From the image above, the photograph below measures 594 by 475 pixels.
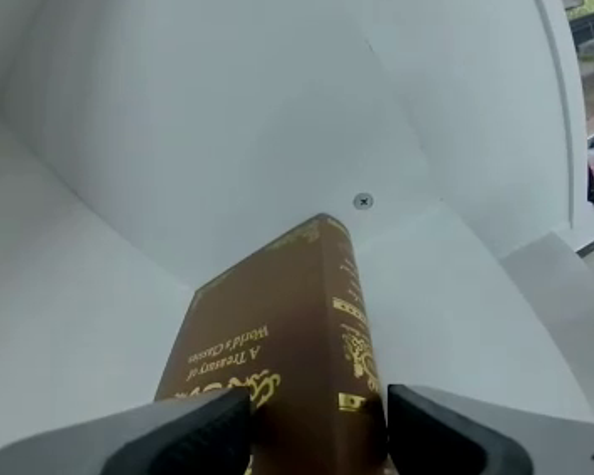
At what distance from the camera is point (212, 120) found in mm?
152

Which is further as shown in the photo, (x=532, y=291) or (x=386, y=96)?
(x=532, y=291)

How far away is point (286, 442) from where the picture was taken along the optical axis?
84 millimetres

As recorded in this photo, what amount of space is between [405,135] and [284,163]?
83 millimetres

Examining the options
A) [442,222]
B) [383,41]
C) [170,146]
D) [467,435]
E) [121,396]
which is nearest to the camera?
[467,435]

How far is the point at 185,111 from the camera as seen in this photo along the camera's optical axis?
5.82 inches

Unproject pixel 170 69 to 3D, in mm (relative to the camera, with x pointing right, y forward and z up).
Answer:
(-77, 133, 102)

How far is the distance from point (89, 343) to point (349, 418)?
15.8 centimetres

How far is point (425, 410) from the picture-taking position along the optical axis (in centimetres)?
7.0

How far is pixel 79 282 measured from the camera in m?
0.14

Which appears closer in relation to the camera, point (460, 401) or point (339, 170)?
point (460, 401)

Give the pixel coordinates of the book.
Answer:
(304, 324)

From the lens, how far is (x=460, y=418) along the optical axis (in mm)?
61

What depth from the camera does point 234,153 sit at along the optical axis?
16.4cm

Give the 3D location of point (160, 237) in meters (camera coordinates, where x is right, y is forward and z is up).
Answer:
(-0.111, 0.194, 0.002)

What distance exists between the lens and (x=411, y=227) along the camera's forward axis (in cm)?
19.0

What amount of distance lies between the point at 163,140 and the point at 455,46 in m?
0.53

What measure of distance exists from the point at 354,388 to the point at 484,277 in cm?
11.3
